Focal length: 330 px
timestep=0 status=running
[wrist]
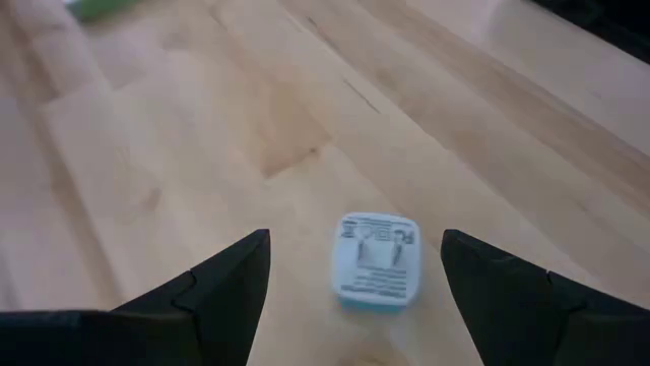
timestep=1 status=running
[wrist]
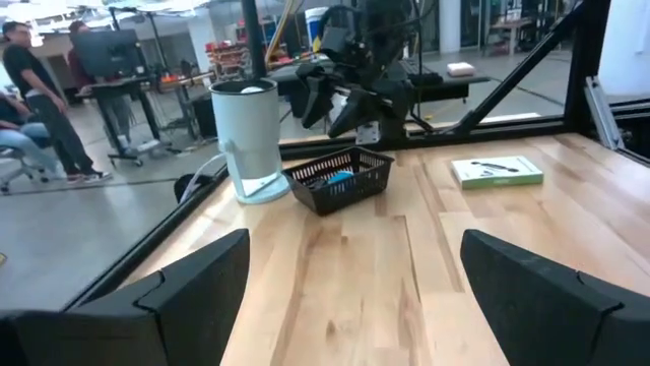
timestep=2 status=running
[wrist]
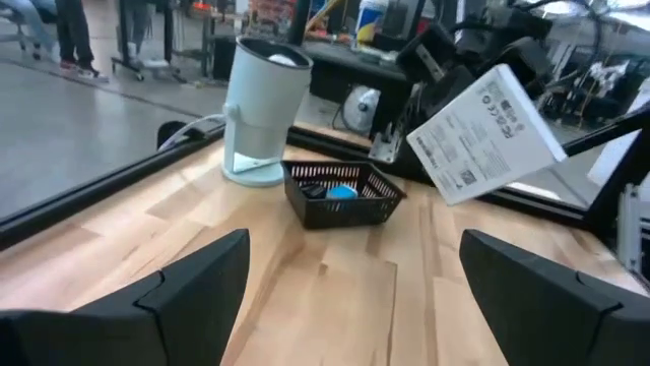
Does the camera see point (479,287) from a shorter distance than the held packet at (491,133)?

yes

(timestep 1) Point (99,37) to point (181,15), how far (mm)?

1021

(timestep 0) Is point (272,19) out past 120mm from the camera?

yes

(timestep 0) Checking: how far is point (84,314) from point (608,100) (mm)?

282

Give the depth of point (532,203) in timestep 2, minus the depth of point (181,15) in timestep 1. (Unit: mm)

-3260

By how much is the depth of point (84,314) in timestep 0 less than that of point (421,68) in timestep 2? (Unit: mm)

344

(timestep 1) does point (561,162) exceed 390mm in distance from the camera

yes

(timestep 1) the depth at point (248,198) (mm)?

571

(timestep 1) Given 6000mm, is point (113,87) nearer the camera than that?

yes

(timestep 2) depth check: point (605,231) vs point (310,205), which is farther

point (605,231)

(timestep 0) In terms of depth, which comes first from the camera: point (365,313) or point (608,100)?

point (365,313)

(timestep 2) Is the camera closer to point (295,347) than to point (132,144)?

yes

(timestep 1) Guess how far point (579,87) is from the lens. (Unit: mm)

630

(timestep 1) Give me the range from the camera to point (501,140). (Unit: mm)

692

